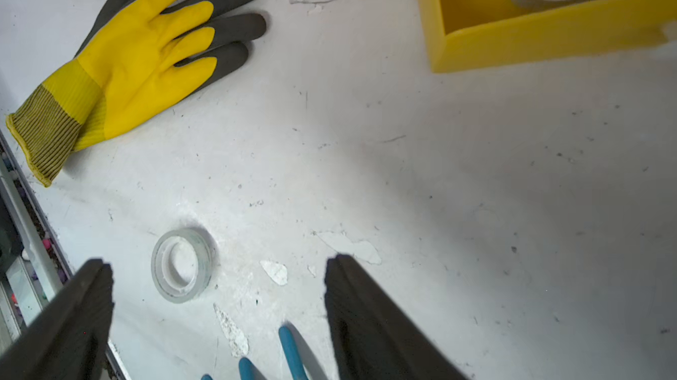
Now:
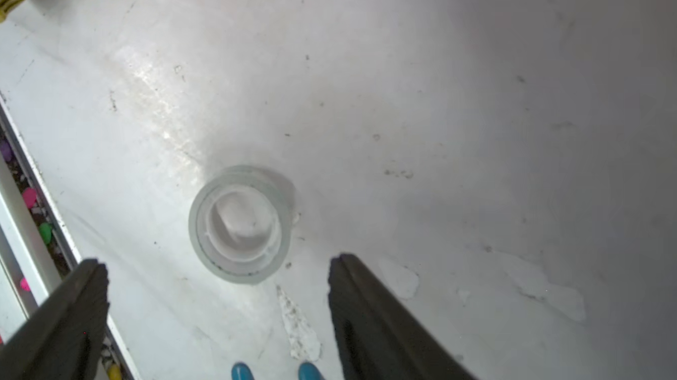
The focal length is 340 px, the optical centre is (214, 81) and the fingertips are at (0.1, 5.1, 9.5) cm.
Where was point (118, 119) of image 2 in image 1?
[114, 224]
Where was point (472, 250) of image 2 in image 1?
[306, 237]
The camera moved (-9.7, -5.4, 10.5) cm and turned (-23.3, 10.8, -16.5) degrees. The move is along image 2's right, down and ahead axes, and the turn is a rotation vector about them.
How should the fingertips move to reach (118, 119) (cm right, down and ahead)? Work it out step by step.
Same point in image 1: (114, 224)
Lens distortion: small
With the camera's turn undone = (114, 224) rotated by (23.3, -10.8, 16.5) degrees = (31, 41)
Parallax in x = 31 - 118 = -87 px
Pixels from centre = 31 - 214 = -183 px
Depth = (focal length * move right - pixels from centre * move ahead) / parallax = (340 * (-9.7) - (-183) * 10.5) / (-87) = (-3298 - (-1921.5)) / (-87) = -1376.5 / (-87) = 15.8 cm
Right of the camera ~ -4.5 cm
Down from the camera ~ 1.6 cm
From the fingertips = (right, down, depth) - fingertips = (-4.5, 1.6, 15.8) - (0.1, 5.1, 9.5) = (-4.6, -3.5, 6.3) cm
Would closing now pinch that exact spot? no
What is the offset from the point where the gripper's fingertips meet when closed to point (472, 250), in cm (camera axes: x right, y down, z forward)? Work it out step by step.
Same point in image 1: (306, 237)
Lens distortion: small
With the camera's turn undone = (306, 237) rotated by (23.3, -10.8, 16.5) degrees = (211, 97)
Parallax in x = 211 - 472 = -261 px
Pixels from centre = 211 - 214 = -3 px
Depth = (focal length * move right - pixels from centre * move ahead) / parallax = (340 * (-9.7) - (-3) * 10.5) / (-261) = (-3298 - (-31.5)) / (-261) = -3266.5 / (-261) = 12.5 cm
Right of the camera ~ 9.5 cm
Down from the camera ~ 5.8 cm
From the fingertips = (right, down, depth) - fingertips = (9.5, 5.8, 12.5) - (0.1, 5.1, 9.5) = (9.4, 0.7, 3.0) cm
Would closing now pinch that exact spot? no
